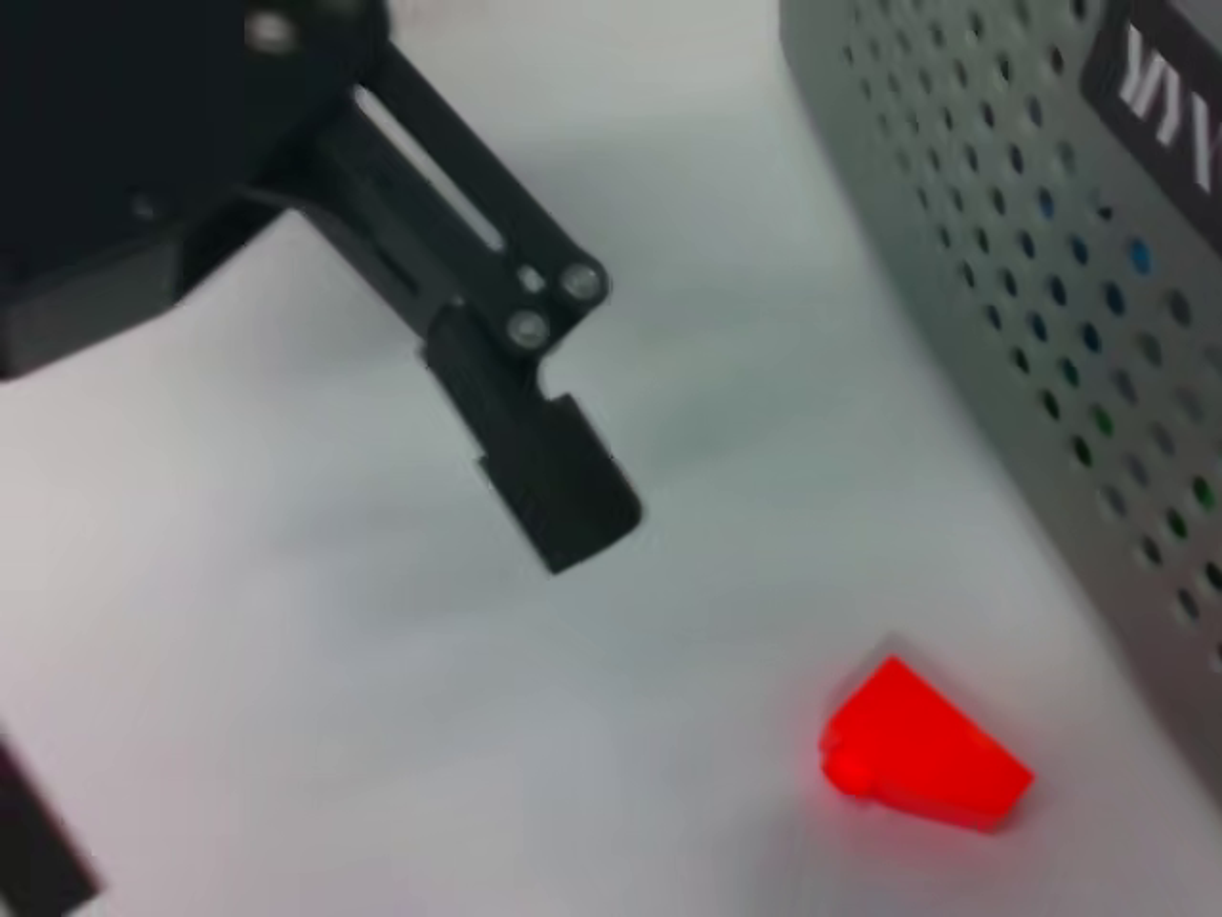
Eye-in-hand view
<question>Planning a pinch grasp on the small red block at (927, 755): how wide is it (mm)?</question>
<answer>Just about 21 millimetres.</answer>
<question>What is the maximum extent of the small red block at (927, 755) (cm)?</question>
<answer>3.3 centimetres, roughly.</answer>
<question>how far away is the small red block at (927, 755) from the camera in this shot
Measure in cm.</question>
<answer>Estimated at 19.8 centimetres.</answer>
